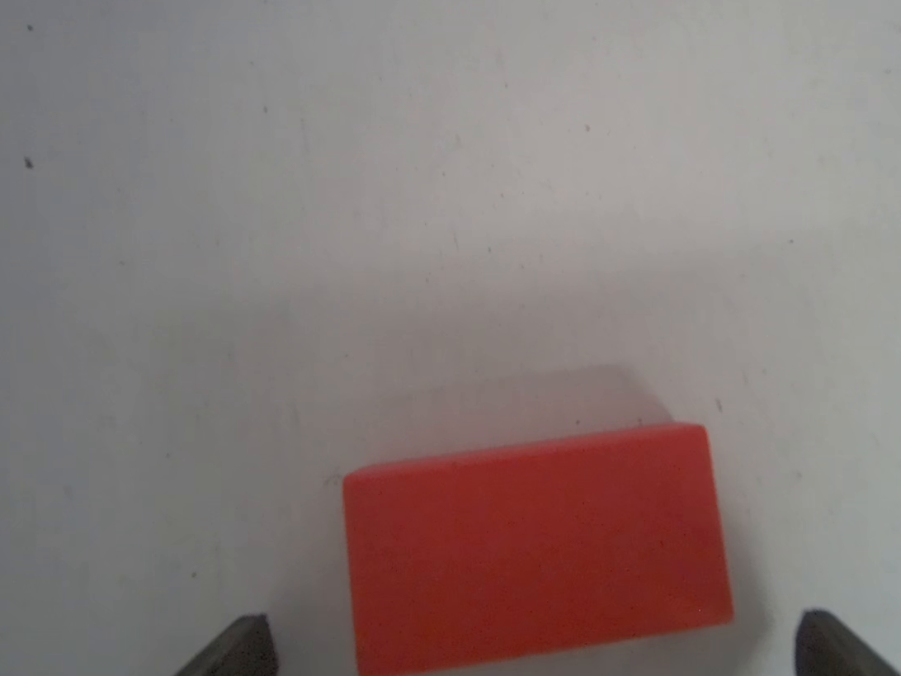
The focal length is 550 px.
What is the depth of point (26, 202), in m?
0.104
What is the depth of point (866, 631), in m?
0.102
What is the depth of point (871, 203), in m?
0.114
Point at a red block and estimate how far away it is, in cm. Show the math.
Position in the image: (544, 546)
Edges: (350, 576), (720, 522)
Apparent size = √((720 - 350)² + (576 - 522)²) = 374 px
Physical size ≈ 6.1 cm
Depth = focal length · physical size / apparent size = 550 · 6.1 / 374 = 9.0 cm
